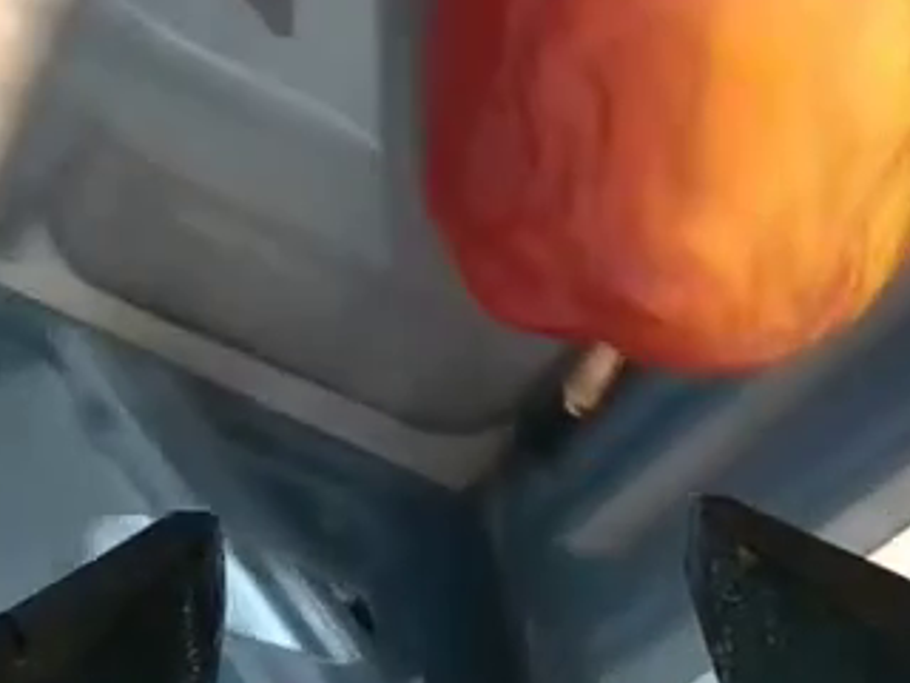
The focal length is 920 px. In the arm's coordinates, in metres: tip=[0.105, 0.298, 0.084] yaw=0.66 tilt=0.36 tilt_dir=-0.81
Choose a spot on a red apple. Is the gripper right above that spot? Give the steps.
Red apple: pixel (706, 112)
Going straight down, the gripper lands at: (424, 169)
Error right in the picture ≈ 0.022 m
Error up in the picture ≈ 0.045 m
Picture right, in the arm's axes = (cos(yaw), sin(yaw)) = (cos(0.66), sin(0.66)) = (0.790, 0.613)
Picture up, in the arm's axes = (-sin(yaw), cos(yaw)) = (-0.613, 0.790)
Move = error right × picture right + error up × picture up = 0.022 × (0.790, 0.613) + 0.045 × (-0.613, 0.790) = (-0.010, 0.049) m
Goal = tip + move = (0.105, 0.298) + (-0.010, 0.049) = (0.095, 0.347) m
Distance to move = √((-0.010)² + 0.049²) = 0.050 m
Lined up (within 0.02 m)? 0.050 ≥ 0.02, so no
